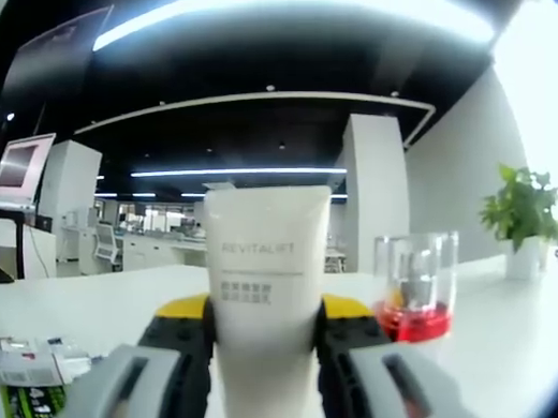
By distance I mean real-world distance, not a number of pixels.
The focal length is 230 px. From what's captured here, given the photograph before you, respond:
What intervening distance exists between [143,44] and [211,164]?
10.020 ft

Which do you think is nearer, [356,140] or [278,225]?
[278,225]

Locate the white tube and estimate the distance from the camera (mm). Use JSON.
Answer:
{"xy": [265, 309], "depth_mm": 91}

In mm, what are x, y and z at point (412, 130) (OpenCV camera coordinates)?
(2118, -1198, 2921)

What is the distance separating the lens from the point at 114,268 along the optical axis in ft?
8.337

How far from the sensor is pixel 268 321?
9.1cm

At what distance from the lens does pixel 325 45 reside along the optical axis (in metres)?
1.800

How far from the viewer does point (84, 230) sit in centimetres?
254.9

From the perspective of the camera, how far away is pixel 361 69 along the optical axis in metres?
2.056

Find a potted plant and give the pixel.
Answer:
[524, 225]

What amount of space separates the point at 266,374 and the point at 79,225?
4.294 m

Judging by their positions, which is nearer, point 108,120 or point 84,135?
point 108,120

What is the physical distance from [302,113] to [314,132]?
0.529 metres

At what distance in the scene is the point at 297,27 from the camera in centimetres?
159.6

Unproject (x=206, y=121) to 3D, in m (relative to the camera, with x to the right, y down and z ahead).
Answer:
(-1.107, -1.354, 3.168)

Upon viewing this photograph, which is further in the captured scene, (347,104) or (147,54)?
(347,104)

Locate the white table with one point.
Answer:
(520,353)

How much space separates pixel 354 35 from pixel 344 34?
100 millimetres

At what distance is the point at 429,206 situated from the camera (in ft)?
8.693

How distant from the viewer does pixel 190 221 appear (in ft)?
15.092
